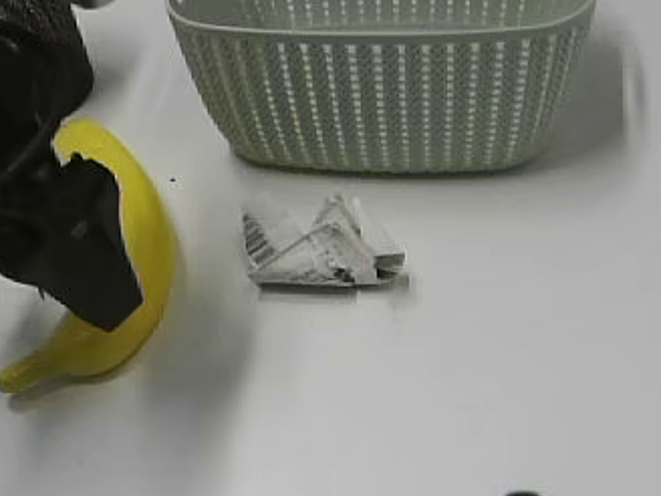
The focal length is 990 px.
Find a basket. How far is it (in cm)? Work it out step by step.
Location: (353, 43)
Edges: (180, 45), (581, 45)
Apparent size = 581 - 180 = 401 px
Physical size ≈ 18.6 cm
Distance = focal length × physical size / apparent size = 990 × 18.6 / 401 = 45.9 cm
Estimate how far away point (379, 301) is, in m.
0.460
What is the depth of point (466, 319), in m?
0.447
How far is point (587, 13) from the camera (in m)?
0.436
